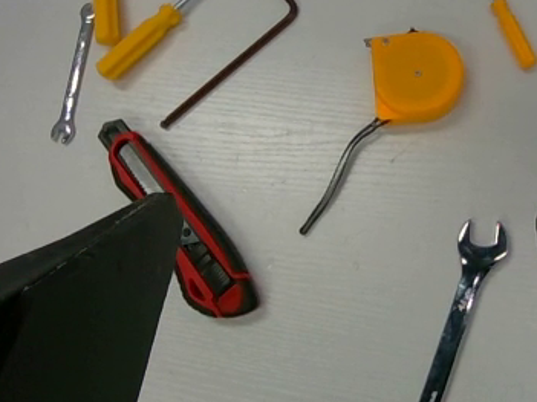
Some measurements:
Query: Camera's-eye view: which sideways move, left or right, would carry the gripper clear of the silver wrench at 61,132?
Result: right
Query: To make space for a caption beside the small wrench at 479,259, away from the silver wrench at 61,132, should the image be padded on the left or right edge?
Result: right
